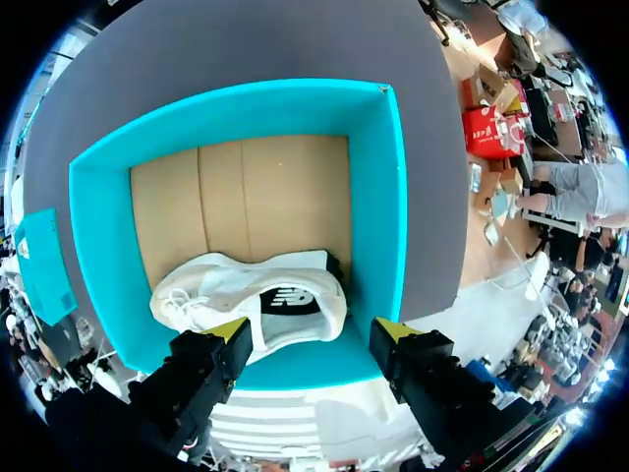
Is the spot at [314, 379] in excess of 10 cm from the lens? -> Yes
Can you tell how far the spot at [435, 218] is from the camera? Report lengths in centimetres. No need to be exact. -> Approximately 31 cm
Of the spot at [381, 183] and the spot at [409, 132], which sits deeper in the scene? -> The spot at [409, 132]
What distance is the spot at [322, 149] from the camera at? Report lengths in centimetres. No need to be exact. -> Approximately 26 cm
